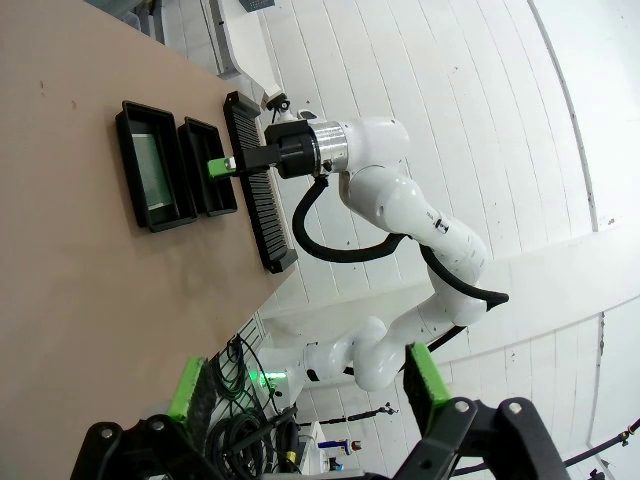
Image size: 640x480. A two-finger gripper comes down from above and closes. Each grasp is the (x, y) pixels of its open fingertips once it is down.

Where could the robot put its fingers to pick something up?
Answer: [[165, 211], [173, 240]]

